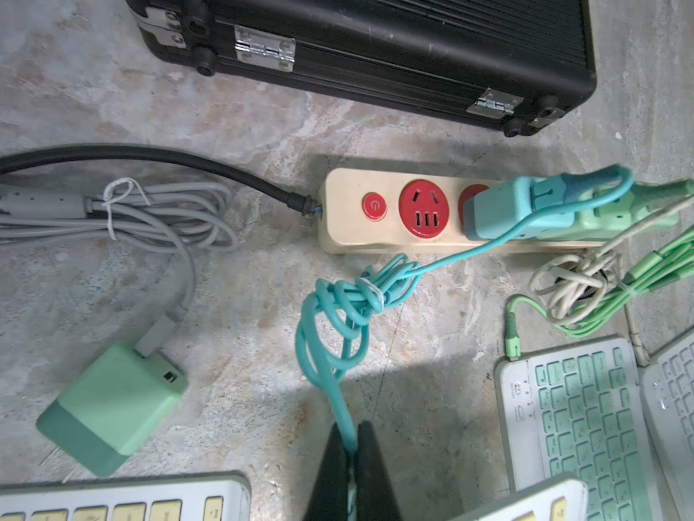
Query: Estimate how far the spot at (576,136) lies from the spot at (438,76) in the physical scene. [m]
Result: ~0.190 m
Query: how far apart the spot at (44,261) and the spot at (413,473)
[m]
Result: ~0.251 m
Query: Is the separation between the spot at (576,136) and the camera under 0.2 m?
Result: no
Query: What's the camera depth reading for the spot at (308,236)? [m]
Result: ~0.199 m
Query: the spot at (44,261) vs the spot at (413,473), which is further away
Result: the spot at (413,473)
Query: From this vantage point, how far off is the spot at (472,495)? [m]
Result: ~0.203 m
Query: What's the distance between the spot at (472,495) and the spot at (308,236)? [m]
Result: ~0.207 m
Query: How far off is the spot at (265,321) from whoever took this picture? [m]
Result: ~0.185 m
